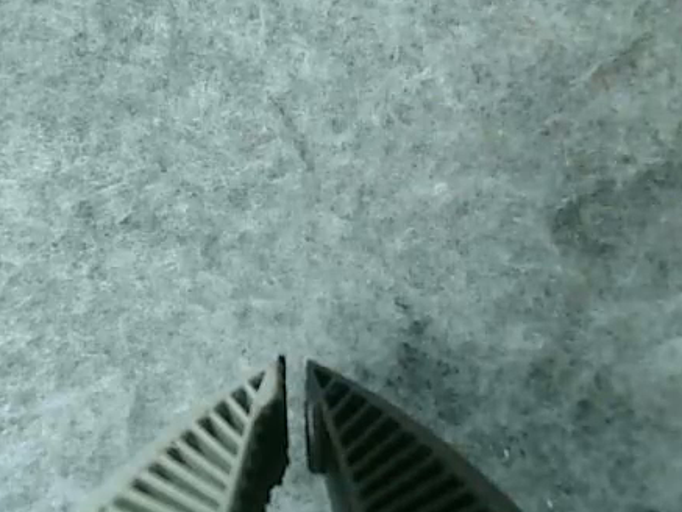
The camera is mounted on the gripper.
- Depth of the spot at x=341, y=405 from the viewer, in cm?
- Estimated at 12.2 centimetres.
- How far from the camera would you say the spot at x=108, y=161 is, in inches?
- The depth is 7.4 inches.
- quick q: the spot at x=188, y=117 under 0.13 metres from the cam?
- no
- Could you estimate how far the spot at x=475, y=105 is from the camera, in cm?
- The spot at x=475, y=105 sits about 17.8 centimetres away.
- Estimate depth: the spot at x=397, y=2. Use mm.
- About 186 millimetres from the camera.
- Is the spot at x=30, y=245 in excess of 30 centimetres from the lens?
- no
